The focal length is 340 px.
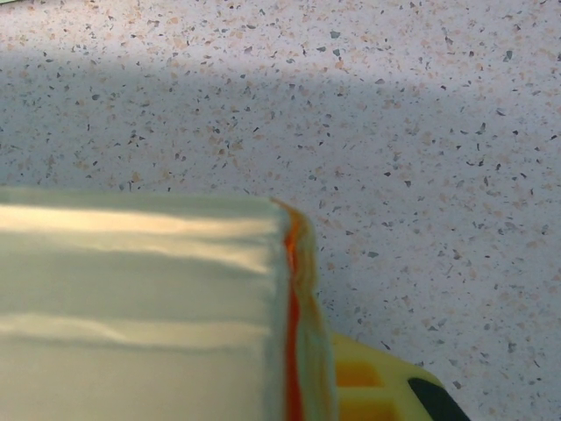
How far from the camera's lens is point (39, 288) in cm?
13.5

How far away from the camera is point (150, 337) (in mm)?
126

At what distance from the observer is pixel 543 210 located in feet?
0.416

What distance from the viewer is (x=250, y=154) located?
14.1 cm

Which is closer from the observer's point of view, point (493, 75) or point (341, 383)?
point (341, 383)

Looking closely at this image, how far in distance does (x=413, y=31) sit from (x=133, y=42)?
12.5 cm

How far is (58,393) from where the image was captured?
122mm

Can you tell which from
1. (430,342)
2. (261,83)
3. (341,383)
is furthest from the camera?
(261,83)

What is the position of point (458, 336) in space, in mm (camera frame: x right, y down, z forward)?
(63, 43, 121)

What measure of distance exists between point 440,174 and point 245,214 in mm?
78

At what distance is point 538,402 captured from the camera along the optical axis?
11.5cm

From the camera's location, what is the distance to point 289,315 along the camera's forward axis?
0.124m

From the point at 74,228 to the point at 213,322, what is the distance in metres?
0.072

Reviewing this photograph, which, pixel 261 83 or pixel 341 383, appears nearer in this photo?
pixel 341 383

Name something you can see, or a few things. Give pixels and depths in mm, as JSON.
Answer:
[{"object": "speckled table", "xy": [394, 132], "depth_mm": 138}]

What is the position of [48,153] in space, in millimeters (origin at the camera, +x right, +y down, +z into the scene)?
(-102, -26, 149)

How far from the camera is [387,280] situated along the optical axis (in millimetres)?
127

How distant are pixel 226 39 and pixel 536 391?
0.181 metres
